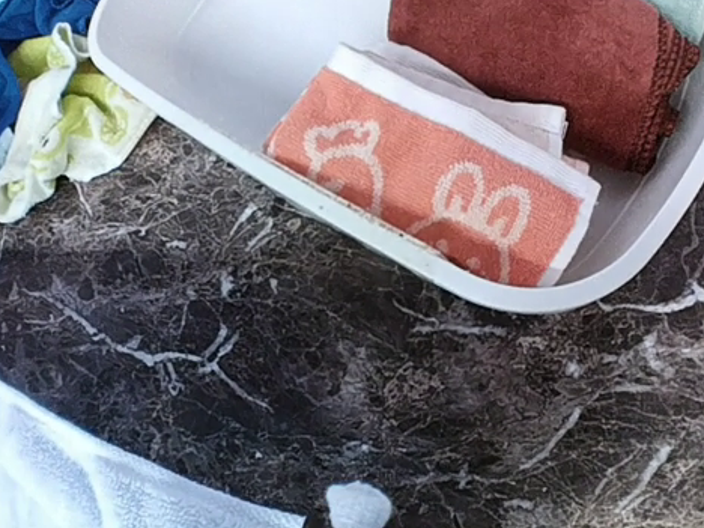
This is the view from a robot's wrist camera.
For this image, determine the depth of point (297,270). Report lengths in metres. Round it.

0.29 m

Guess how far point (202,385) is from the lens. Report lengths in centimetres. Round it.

29 cm

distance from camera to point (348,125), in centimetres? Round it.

22 cm

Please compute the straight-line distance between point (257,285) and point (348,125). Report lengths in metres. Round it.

0.12 m

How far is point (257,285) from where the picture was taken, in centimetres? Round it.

29 cm

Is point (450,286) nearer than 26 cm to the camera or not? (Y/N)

Y

